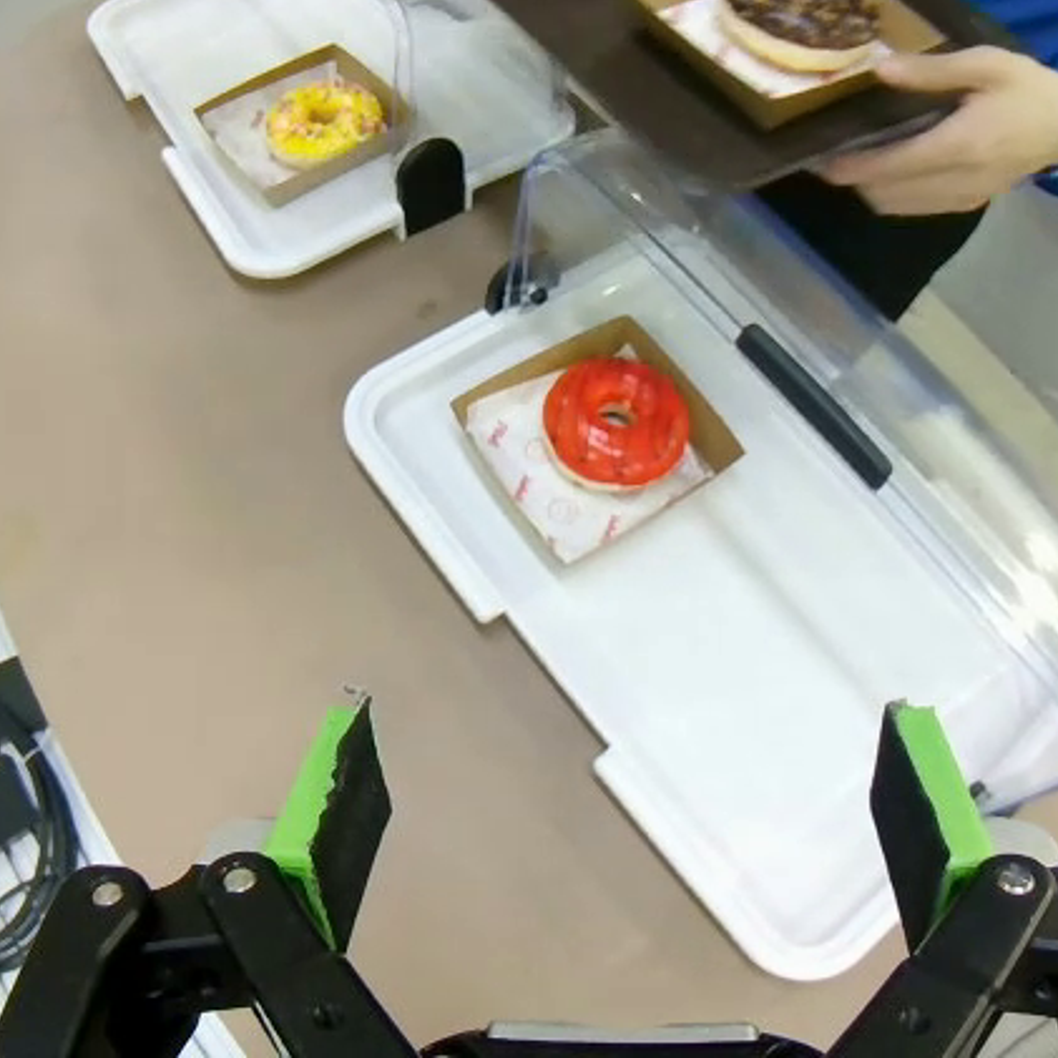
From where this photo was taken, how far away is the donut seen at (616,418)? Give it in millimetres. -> Approximately 569 millimetres
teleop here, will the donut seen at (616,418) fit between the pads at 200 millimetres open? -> Yes
